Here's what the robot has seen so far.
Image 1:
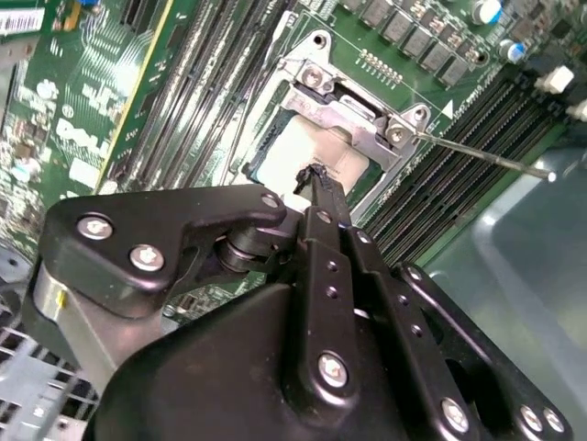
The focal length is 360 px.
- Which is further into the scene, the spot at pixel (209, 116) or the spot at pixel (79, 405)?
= spot at pixel (79, 405)
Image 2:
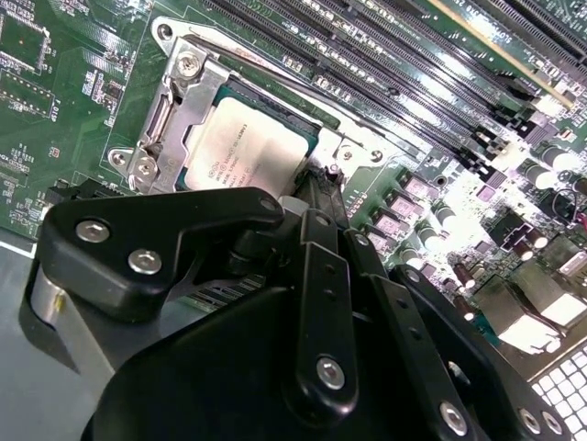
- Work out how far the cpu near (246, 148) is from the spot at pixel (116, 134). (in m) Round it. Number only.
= 0.06
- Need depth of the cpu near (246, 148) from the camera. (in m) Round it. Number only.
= 0.15
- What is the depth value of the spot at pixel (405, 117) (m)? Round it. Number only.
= 0.15
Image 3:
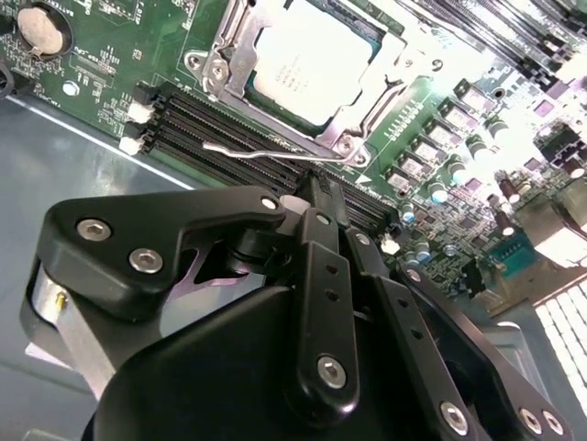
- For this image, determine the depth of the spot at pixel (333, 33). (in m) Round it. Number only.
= 0.15
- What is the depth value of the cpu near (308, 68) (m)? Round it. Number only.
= 0.16
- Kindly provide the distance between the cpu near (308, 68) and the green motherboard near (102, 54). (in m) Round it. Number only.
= 0.10
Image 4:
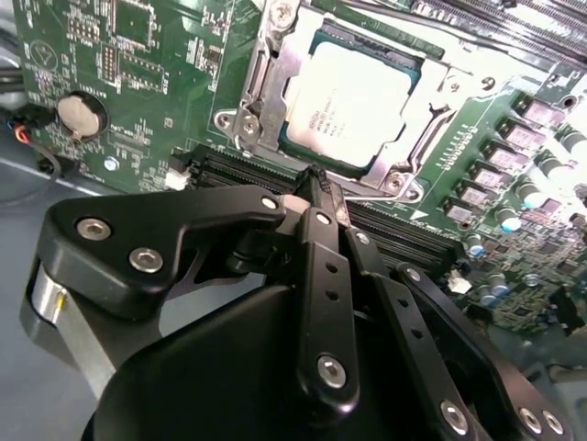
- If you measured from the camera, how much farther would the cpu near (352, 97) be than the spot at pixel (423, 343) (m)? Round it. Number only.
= 0.06
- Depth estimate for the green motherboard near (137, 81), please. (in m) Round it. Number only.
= 0.16
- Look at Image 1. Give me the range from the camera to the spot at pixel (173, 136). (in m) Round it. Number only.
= 0.17
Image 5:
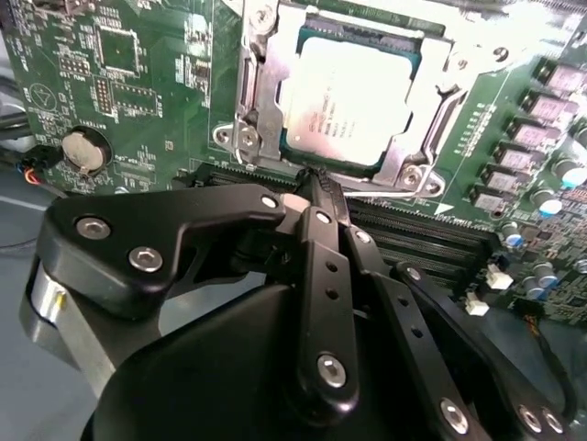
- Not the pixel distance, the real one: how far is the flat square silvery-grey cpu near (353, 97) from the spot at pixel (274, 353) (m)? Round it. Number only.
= 0.10
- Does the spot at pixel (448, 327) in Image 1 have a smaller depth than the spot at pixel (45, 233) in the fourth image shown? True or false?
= false
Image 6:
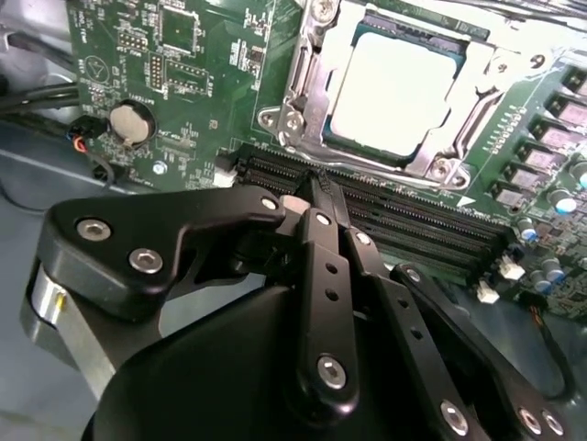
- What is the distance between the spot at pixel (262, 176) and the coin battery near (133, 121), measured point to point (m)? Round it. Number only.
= 0.07
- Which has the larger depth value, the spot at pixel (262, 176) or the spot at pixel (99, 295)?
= spot at pixel (262, 176)
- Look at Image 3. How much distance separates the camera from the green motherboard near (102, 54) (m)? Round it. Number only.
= 0.17
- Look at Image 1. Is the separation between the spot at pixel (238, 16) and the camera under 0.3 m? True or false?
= true
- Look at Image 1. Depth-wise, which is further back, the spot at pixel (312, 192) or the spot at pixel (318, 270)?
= spot at pixel (312, 192)
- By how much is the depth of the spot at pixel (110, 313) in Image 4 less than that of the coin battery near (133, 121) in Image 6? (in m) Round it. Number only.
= 0.11
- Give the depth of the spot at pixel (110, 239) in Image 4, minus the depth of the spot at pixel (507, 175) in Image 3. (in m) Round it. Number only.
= -0.11
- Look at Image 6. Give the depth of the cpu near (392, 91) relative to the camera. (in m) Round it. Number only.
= 0.15
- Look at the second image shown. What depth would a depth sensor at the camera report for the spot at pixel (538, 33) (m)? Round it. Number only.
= 0.13
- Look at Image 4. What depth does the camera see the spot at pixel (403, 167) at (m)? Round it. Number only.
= 0.16
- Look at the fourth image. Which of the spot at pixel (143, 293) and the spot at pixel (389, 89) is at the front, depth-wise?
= spot at pixel (143, 293)
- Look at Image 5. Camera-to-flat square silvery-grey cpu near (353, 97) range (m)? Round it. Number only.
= 0.13
